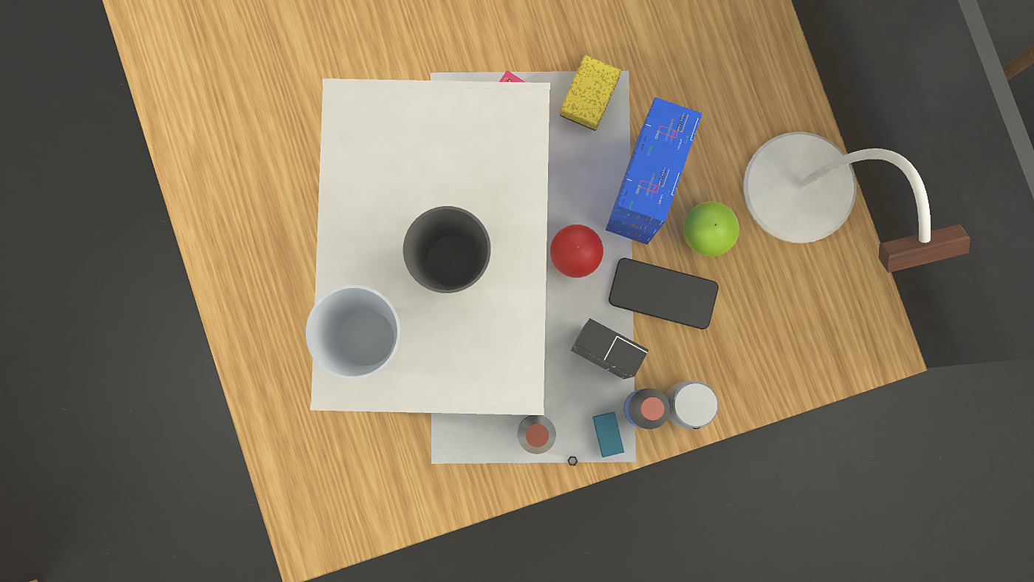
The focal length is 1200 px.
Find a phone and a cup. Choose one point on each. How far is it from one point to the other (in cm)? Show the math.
Phone: pixel (663, 293), depth ≈ 170.8 cm
Cup: pixel (353, 331), depth ≈ 122.5 cm
Offset across the image ≈ 37.7 cm
Depth offset = 170.8 − 122.5 = 48.3 cm
Total distance = √(offset across the image² + depth offset²) = √(37.7² + 48.3²) = 61.3 cm
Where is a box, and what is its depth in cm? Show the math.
Position in the image: (609, 349)
Opposite edges: (579, 333), (639, 366)
Span in pixels = √((639 − 579)² + (366 − 333)²) = 68 px
Physical span ≈ 8.8 cm
Distance from the camera = focal length × physical span ÷ span in pixels = 1200 × 8.8 ÷ 68 = 155.3 cm
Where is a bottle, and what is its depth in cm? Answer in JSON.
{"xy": [536, 434], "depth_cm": 153.9}
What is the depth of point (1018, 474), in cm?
245.1
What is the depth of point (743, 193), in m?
1.725
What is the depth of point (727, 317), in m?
1.713
